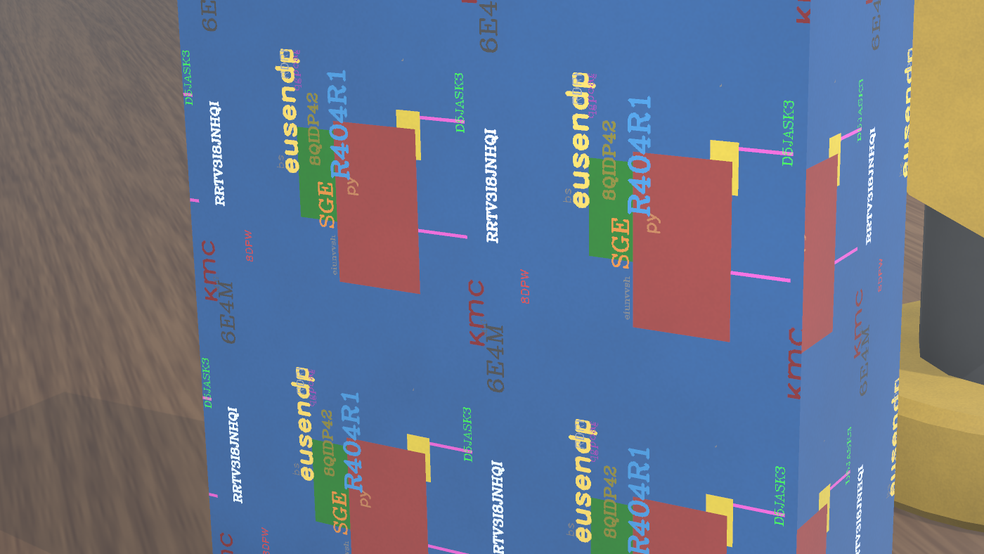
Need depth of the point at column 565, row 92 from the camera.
~400 millimeters
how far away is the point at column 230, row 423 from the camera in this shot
~473 millimeters
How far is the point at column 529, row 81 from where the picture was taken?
~404 millimeters
